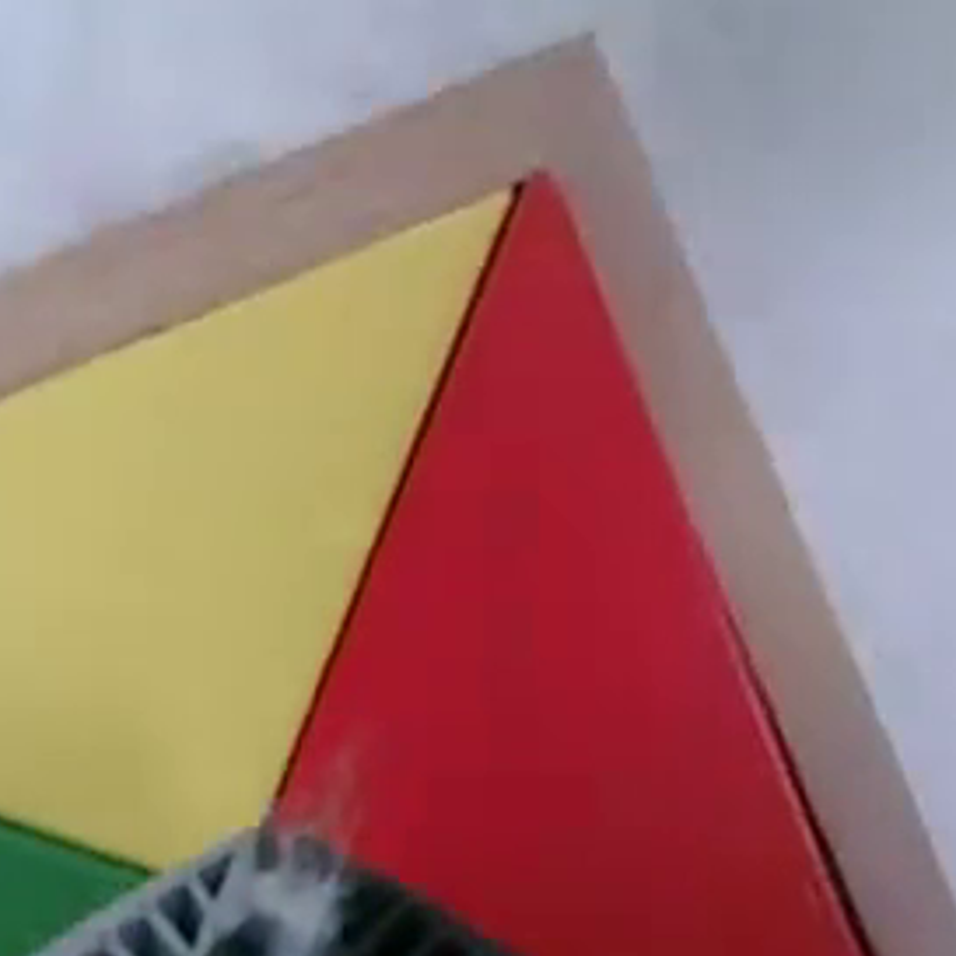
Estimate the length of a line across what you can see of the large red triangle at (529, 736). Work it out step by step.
Real size ≈ 4.0 cm
Endpoints: (348, 811), (743, 649)
Size in the image = √((743 - 348)² + (811 - 649)²) = 427 px
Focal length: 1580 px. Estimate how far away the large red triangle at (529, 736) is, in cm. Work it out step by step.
Distance from the camera = focal length · real size / size in the image = 1580 · 4.0 / 427 = 14.8 cm
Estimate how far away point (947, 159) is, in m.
0.157
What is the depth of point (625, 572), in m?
0.147
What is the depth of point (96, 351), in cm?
14.1
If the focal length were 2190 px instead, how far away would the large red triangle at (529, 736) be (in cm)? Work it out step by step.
Distance from the camera = focal length · real size / size in the image = 2190 · 4.0 / 427 = 20.5 cm
